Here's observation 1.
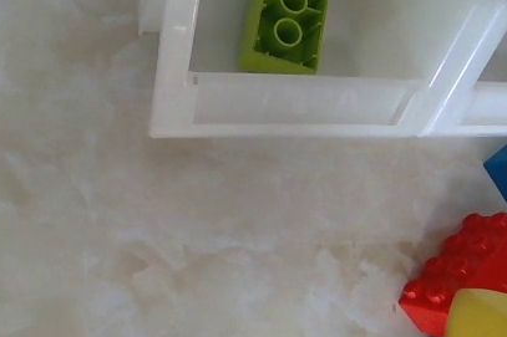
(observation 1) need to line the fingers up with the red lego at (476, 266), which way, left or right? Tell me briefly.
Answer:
Confirmed: right.
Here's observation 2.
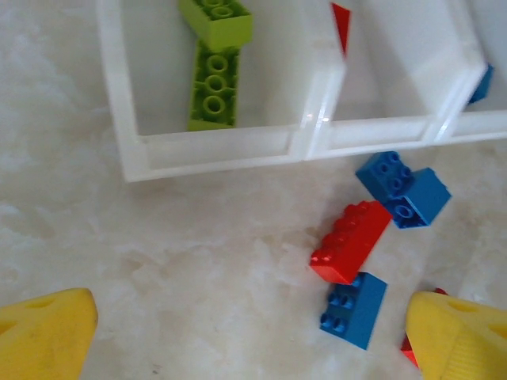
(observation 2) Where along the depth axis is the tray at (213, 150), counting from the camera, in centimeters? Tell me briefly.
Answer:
I'd say 19.1 cm.
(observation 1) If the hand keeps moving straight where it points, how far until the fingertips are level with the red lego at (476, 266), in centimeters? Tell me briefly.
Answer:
Estimated 9.8 cm.
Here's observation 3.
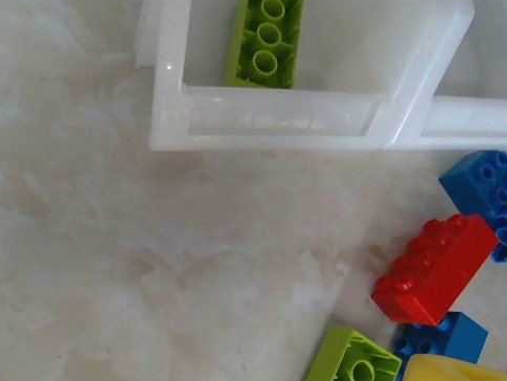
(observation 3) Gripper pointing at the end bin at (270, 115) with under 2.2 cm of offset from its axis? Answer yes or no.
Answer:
no
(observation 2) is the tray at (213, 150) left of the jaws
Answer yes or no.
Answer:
yes
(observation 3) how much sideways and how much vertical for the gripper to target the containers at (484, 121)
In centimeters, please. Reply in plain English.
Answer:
15.1 cm to the right and 2.6 cm up in the end effector's frame.
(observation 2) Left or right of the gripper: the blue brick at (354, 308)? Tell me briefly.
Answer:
For the blue brick at (354, 308), it's right.
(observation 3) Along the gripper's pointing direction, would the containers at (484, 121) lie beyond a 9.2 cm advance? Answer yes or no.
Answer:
yes
